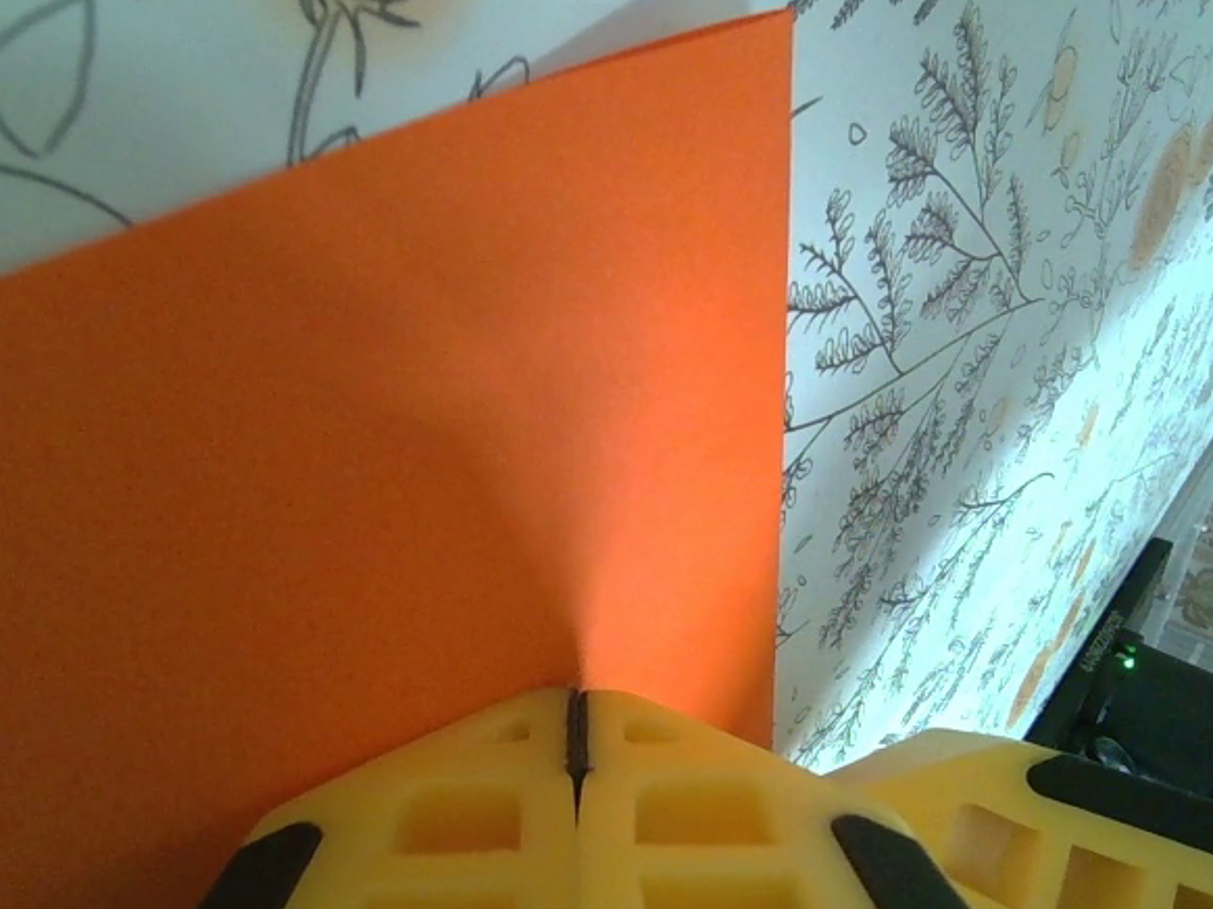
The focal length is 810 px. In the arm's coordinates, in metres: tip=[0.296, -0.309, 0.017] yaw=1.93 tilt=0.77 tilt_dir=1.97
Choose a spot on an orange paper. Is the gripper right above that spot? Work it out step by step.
Orange paper: at (359, 451)
Spot straight below the gripper: (567, 724)
Error right in the image ≈ -0.022 m
Error up in the image ≈ 0.043 m
Image right, in the arm's axes = (cos(yaw), sin(yaw)) = (cos(1.93), sin(1.93)) = (-0.352, 0.936)
Image up, in the arm's axes = (-sin(yaw), cos(yaw)) = (-0.936, -0.352)
Move = error right · image right + error up · image up = -0.022 · (-0.352, 0.936) + 0.043 · (-0.936, -0.352) = (-0.033, -0.036) m
New position = tip + move = (0.296, -0.309) + (-0.033, -0.036) = (0.263, -0.345) m
Distance to move = √((-0.033)² + (-0.036)²) = 0.049 m
Lined up (within 0.02 m)? 0.049 ≥ 0.02, so no
